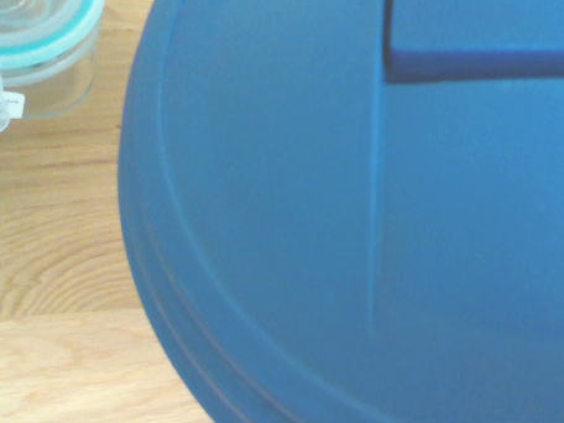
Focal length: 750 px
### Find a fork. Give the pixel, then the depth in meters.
No fork in view, so I can't say.

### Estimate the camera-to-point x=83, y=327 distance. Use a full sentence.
Looking through the camera, point x=83, y=327 is about 0.328 m away.

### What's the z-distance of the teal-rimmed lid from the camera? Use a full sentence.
The camera is separated from the teal-rimmed lid by 0.354 m.

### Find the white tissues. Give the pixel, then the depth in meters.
No white tissues in view, so I can't say.

